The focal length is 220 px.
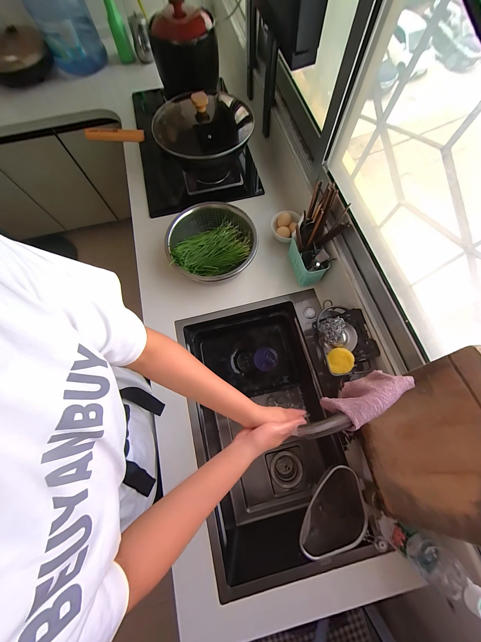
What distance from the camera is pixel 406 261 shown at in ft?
2.018

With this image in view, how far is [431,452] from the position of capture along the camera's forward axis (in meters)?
0.386

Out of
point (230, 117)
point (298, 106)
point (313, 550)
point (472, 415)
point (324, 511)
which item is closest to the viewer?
point (472, 415)

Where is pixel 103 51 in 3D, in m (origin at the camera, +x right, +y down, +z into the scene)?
(-0.743, -1.456, 1.212)

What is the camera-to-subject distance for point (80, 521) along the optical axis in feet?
0.742

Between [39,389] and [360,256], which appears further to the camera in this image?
[360,256]

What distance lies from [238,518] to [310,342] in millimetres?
617

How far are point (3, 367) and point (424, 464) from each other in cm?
60.5

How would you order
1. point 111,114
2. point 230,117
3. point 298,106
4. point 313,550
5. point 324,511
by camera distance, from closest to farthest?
1. point 313,550
2. point 324,511
3. point 298,106
4. point 230,117
5. point 111,114

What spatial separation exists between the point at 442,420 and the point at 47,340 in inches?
21.86

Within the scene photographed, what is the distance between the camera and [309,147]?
74.7 cm

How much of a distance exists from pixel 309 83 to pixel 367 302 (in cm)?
69.2

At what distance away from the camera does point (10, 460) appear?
7.00 inches

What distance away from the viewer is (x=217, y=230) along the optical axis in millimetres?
756

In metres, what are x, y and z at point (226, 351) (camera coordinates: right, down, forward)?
(-0.050, 0.110, 0.810)

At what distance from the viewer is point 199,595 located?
0.554 m

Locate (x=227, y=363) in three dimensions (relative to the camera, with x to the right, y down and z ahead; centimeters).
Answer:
(-4.6, 15.0, 80.2)

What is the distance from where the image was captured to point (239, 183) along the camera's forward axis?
872 mm

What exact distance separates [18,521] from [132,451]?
0.249 meters

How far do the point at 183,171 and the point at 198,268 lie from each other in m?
0.390

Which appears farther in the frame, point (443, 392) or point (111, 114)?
point (111, 114)

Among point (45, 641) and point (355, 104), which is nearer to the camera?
point (45, 641)

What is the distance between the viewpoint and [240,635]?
0.479 metres
